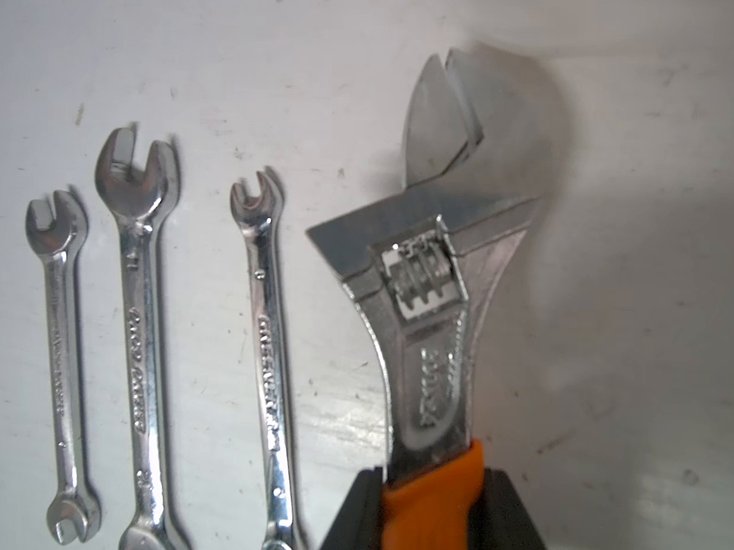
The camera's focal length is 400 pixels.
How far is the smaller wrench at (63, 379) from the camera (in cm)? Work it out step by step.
Real size ≈ 12.1 cm
Edge pixels: (54, 192), (71, 540)
Size in the image = √((71 - 54)² + (540 - 192)²) = 348 px
Distance from the camera = focal length · real size / size in the image = 400 · 12.1 / 348 = 13.9 cm
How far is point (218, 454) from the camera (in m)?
0.131
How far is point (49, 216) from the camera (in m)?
0.144
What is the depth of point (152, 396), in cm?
13.3
